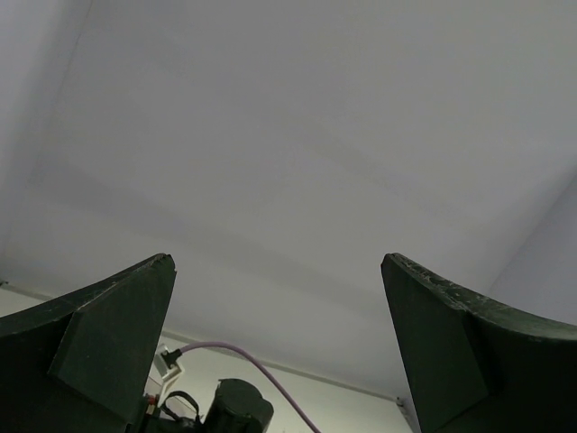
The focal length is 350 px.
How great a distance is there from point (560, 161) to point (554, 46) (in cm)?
30.2

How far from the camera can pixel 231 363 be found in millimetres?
865

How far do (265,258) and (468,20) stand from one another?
704mm

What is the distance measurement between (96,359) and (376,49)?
0.80 m

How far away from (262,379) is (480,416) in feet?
2.89

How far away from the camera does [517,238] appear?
102.3 cm

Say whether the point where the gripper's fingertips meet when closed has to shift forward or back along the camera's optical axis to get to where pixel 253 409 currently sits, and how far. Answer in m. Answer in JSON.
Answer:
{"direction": "forward", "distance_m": 0.248}

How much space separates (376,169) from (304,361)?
1.902ft

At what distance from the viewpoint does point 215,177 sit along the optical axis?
77.0 cm

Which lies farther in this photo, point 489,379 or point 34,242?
point 34,242

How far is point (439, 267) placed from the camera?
1.00 m

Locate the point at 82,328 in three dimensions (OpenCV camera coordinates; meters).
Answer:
(-0.051, 0.026, 0.086)

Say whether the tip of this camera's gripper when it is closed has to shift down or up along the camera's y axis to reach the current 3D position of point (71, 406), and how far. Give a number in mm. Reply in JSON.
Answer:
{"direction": "down", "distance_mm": 27}

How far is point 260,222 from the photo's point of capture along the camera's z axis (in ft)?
2.73

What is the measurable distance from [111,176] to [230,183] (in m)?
0.24

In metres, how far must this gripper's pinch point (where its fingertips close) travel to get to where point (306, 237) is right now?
0.73

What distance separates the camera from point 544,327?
7.0 cm

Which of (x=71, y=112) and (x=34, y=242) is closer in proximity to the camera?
(x=71, y=112)

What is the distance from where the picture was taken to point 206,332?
2.980ft

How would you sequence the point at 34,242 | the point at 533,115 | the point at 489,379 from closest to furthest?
the point at 489,379 → the point at 34,242 → the point at 533,115

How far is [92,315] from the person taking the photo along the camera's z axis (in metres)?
0.09

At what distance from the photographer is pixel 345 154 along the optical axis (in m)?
0.82

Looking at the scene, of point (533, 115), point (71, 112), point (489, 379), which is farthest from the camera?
point (533, 115)

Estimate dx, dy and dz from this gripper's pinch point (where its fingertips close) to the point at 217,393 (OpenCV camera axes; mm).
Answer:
(-78, 180, 250)

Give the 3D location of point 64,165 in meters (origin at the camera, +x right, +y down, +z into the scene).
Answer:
(-0.451, -0.112, 0.695)

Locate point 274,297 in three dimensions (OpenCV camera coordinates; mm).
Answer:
(-43, 195, 914)

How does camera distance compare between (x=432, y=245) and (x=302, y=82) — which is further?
(x=432, y=245)
